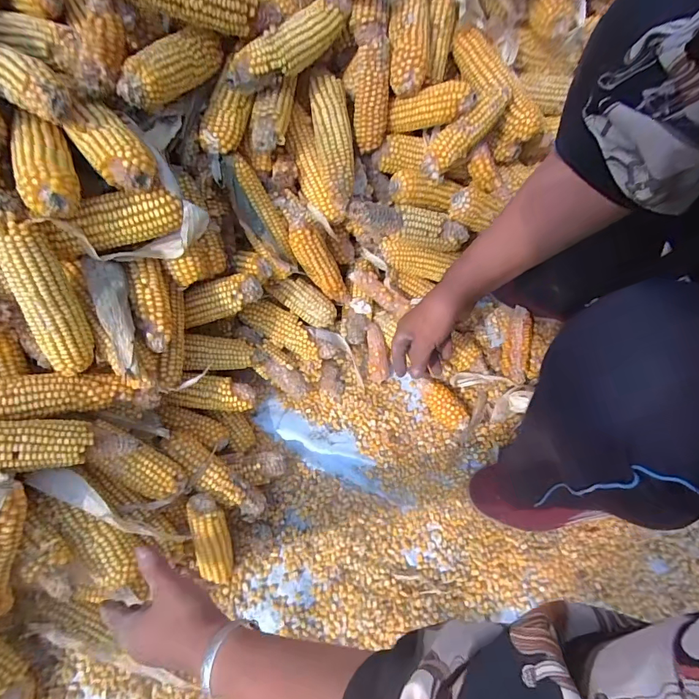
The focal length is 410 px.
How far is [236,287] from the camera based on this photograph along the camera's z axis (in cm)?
52.7

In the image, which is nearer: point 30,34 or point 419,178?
point 30,34

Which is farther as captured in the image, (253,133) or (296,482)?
(296,482)

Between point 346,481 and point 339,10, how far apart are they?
2.006ft

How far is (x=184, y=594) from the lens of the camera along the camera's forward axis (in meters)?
0.331

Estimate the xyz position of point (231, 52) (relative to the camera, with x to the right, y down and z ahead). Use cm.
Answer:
(-13.8, -33.9, 49.6)

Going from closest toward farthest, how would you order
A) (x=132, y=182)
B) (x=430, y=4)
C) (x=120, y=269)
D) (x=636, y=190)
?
(x=636, y=190) < (x=132, y=182) < (x=120, y=269) < (x=430, y=4)

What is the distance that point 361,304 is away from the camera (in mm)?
648

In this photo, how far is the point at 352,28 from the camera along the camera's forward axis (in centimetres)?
54.8

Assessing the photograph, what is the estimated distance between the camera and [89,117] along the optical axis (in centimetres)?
37.9

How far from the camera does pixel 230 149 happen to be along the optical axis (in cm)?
50.8

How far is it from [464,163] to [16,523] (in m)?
0.682

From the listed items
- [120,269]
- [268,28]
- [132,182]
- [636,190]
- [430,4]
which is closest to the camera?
[636,190]

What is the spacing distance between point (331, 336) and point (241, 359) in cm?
14.5

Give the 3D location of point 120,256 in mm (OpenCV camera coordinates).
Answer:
(-235, -94, 419)

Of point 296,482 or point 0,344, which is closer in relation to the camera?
point 0,344

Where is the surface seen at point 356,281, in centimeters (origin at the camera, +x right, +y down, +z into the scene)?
(0.8, -10.0, 63.6)

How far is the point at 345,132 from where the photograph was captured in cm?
55.4

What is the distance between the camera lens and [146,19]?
0.432 m

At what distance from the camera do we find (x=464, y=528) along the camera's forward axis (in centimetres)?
60.0

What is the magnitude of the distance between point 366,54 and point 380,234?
0.215 metres

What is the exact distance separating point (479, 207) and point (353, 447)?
15.38 inches

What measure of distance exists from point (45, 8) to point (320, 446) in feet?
1.907
